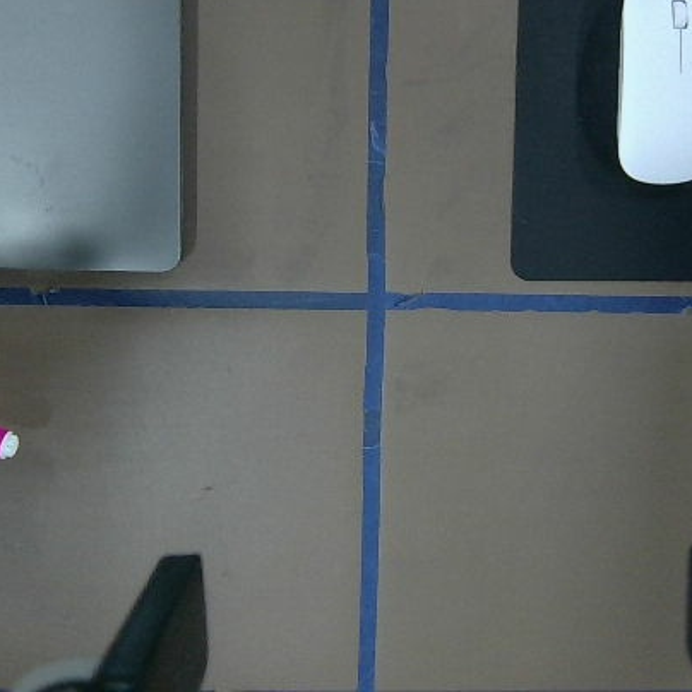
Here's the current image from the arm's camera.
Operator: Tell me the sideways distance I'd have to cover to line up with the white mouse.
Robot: Should be 5.4 inches right.
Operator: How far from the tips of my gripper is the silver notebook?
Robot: I estimate 15.1 inches.
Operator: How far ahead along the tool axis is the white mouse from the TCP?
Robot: The white mouse: 10.4 inches.
